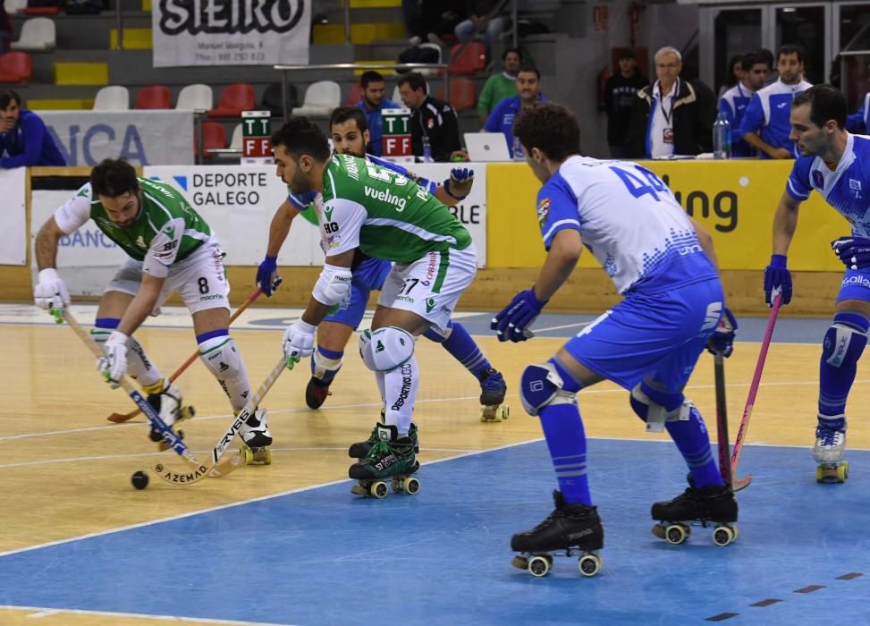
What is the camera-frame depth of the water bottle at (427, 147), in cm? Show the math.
Opposite edges: (423, 136), (427, 162)
Real size parallel to the image plane ≈ 29.2 cm
Apparent size = √((427 − 423)² + (162 − 136)²) = 26 px
Focal length ≈ 1580 px
Distance = focal length × real size ÷ apparent size = 1580 × 29.2 ÷ 26 = 1774.5 cm
